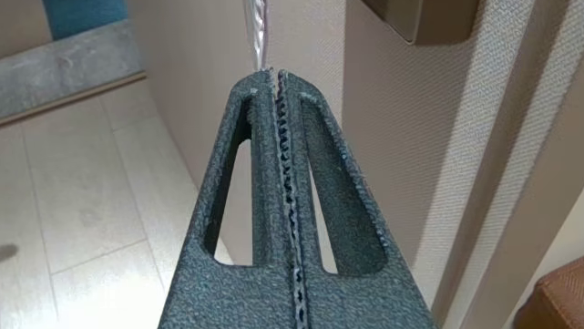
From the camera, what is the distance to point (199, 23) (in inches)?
22.99

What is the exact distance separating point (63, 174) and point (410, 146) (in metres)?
1.142

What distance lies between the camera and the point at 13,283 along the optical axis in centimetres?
111.5

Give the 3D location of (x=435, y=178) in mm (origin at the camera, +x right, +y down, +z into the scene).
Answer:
(62, 5, 271)

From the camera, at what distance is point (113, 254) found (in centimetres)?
114.3

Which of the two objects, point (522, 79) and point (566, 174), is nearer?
point (522, 79)

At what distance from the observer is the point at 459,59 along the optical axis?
0.706ft

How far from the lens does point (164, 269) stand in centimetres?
112.4

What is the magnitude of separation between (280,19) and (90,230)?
3.066 ft

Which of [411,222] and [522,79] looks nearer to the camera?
[522,79]

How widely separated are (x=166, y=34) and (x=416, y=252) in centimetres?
59.8

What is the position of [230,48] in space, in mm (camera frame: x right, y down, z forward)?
(-56, -103, 517)

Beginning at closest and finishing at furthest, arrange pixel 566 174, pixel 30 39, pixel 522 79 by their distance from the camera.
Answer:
pixel 522 79 → pixel 566 174 → pixel 30 39

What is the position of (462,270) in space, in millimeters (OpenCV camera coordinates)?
(78, 49, 292)

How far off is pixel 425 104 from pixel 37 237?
1.106m

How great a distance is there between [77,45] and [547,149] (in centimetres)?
152.3

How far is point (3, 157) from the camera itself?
51.76 inches

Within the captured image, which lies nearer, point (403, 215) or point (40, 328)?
point (403, 215)

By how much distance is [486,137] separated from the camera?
0.221 metres

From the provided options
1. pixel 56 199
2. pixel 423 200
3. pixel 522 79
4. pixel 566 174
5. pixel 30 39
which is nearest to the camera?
pixel 522 79

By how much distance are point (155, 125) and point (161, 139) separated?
2.01 inches

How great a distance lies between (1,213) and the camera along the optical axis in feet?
3.999

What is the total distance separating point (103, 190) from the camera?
124.0cm
